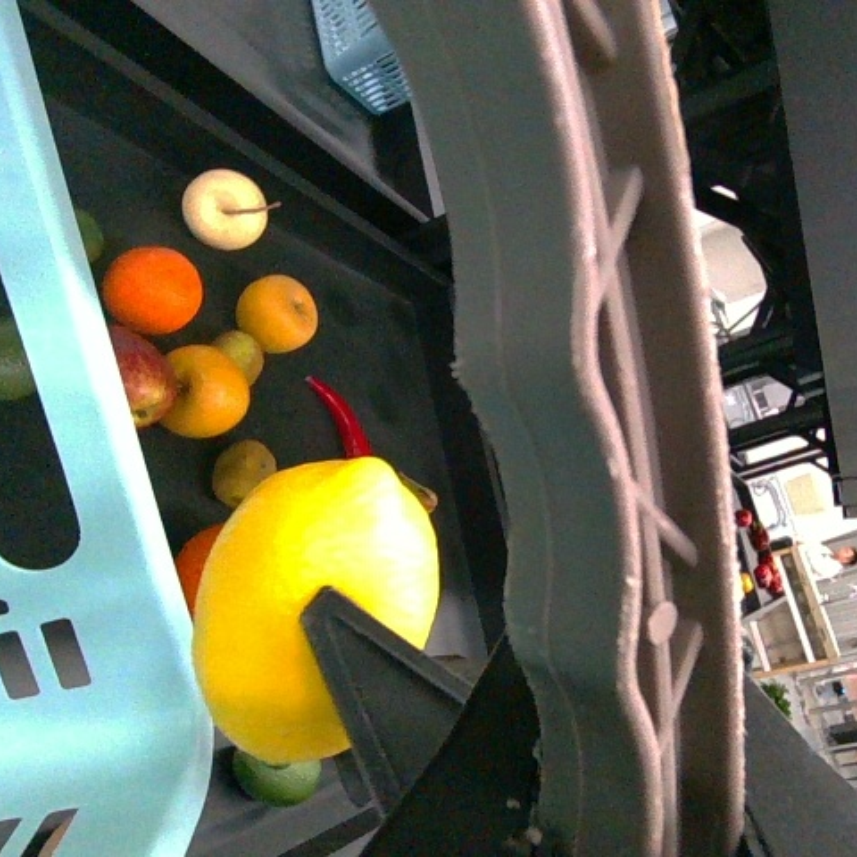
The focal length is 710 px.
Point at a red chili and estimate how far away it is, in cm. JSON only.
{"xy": [354, 438], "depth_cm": 80.8}
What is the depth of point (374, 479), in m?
0.169
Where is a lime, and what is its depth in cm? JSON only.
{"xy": [274, 784], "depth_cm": 54.7}
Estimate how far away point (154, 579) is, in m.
0.210
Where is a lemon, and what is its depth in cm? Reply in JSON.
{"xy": [341, 525], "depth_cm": 15.5}
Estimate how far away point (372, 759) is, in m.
0.116
